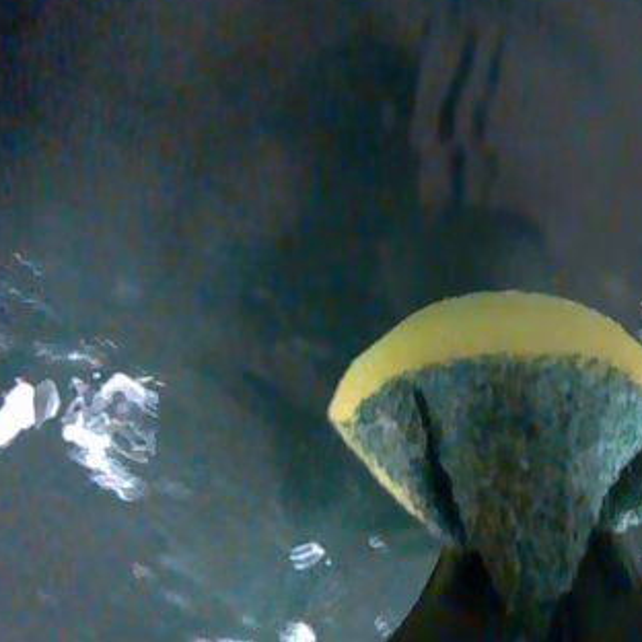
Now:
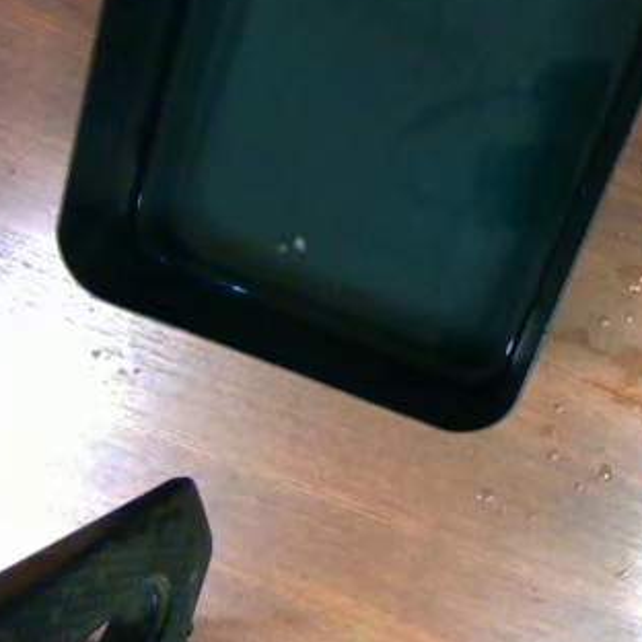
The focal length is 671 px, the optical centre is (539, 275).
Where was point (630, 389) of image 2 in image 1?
out of view
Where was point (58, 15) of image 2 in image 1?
out of view
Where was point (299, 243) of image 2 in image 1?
out of view
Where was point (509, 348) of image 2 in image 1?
out of view
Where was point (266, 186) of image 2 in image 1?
out of view
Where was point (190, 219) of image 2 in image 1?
out of view
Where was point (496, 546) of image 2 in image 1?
out of view
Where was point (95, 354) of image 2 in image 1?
out of view
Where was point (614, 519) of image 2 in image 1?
out of view
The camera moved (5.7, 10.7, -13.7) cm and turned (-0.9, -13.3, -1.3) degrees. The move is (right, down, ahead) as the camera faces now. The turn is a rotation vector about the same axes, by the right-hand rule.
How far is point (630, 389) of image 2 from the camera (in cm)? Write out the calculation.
In image 1: out of view, so can't triangulate
Estimated depth ~ 30.2 cm
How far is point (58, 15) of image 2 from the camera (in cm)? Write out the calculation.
In image 1: out of view, so can't triangulate
Estimated depth ~ 27.1 cm
